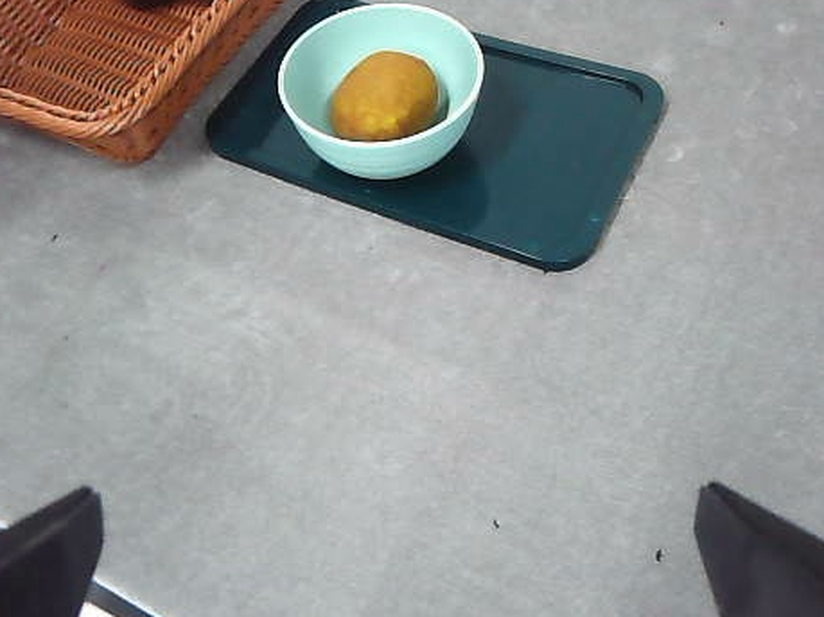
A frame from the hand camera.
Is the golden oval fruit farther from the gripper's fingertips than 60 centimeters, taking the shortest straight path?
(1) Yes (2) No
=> (2)
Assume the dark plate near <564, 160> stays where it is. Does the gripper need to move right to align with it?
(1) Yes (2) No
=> (1)
